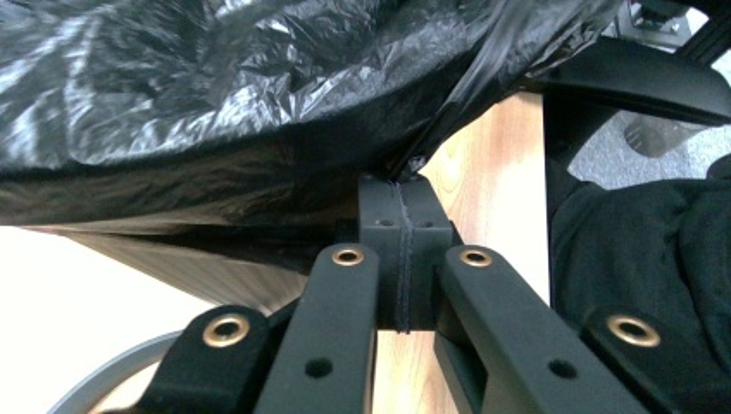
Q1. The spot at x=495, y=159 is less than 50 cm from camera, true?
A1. Yes.

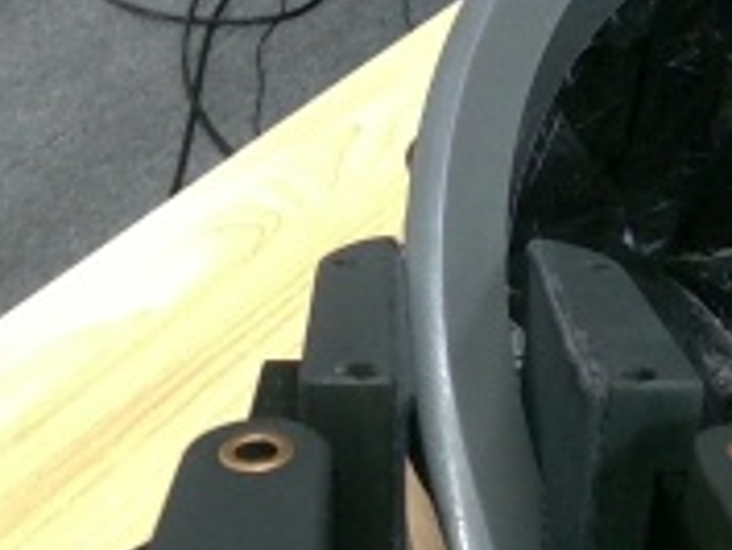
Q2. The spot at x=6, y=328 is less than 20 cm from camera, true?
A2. No.

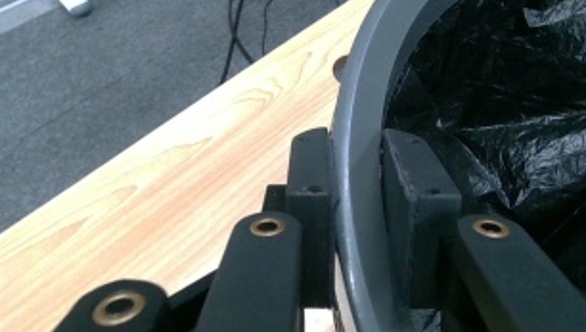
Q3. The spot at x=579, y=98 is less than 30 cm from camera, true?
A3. Yes.

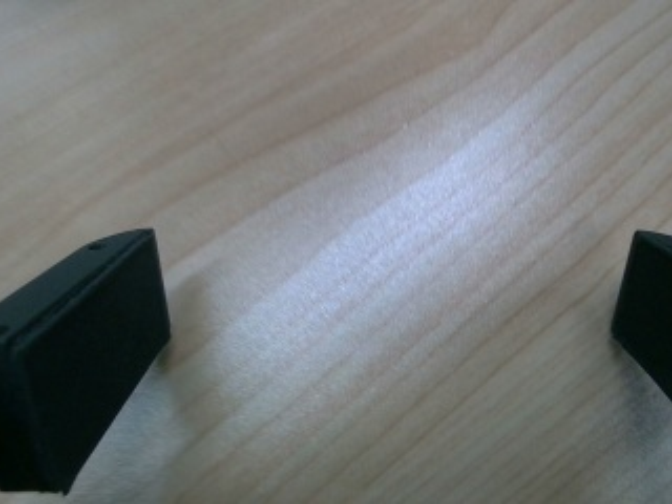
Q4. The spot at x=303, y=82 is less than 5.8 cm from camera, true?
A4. No.

